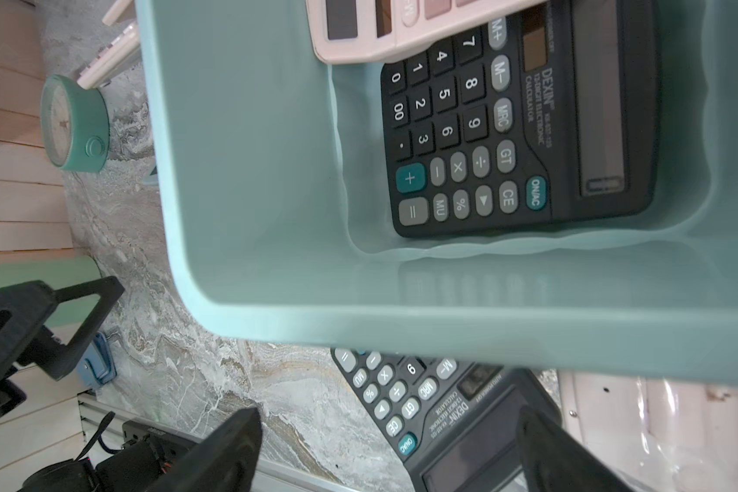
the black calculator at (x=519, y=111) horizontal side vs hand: right
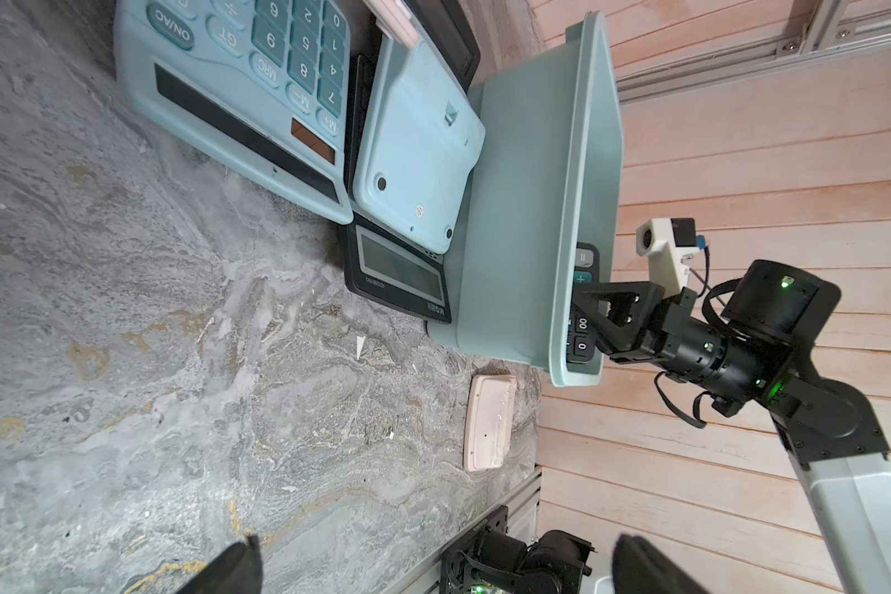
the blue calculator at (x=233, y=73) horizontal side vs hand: left
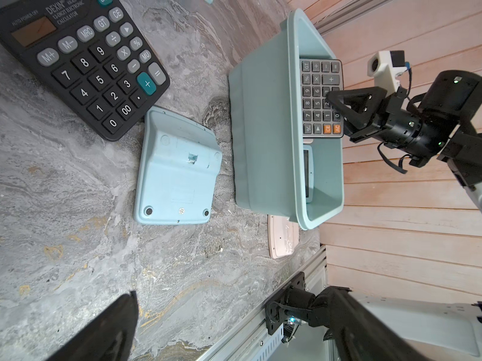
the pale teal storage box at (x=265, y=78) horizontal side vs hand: right
